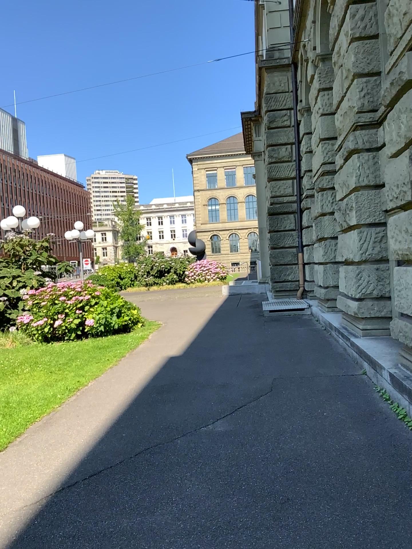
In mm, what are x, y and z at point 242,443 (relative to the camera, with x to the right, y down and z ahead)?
(299, 1402, 3660)

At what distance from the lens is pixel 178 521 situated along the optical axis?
8.66 ft

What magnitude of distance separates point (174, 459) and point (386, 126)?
365 centimetres

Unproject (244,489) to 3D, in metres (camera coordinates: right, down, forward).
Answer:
(0.25, 1.42, 2.95)

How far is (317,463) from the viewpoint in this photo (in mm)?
3227

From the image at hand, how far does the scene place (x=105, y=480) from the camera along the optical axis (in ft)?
10.5

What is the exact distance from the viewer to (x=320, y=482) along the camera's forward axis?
9.70 feet

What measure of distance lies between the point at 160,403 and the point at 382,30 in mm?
4511

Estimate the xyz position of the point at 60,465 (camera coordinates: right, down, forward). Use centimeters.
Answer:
(-111, 150, 350)

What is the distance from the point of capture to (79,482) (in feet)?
10.5

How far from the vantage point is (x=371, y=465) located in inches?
124

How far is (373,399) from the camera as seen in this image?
446cm

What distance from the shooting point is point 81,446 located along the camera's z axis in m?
3.84

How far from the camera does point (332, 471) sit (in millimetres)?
3088
